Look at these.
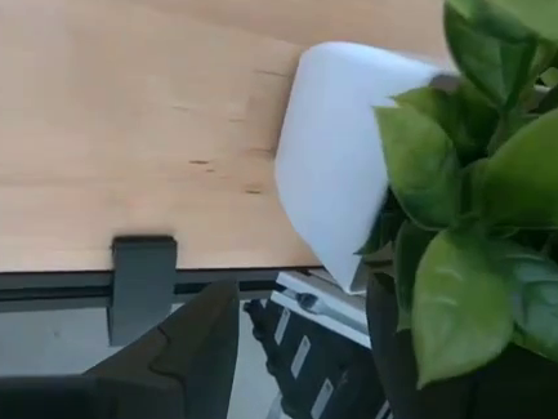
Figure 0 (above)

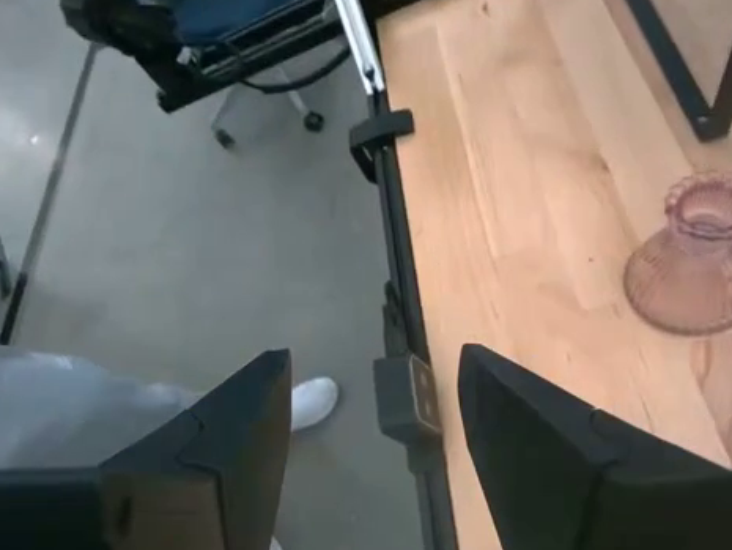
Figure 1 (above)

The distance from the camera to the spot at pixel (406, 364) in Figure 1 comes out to 12.1 inches.
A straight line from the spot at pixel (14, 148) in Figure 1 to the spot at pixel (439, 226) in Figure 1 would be 121.0 inches long.
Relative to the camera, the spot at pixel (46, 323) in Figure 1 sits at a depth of 74.9 inches.
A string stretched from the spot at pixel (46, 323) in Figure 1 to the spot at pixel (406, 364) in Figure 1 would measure 80.7 inches.
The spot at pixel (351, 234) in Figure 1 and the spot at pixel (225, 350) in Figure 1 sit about 20.5 inches from each other.
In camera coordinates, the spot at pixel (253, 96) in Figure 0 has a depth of 6.3 inches.
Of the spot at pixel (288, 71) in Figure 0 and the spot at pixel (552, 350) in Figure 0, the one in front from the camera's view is the spot at pixel (552, 350) in Figure 0.
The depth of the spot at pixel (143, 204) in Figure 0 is 6.5 inches.
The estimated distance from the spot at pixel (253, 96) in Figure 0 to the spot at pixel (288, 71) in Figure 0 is 0.6 inches.
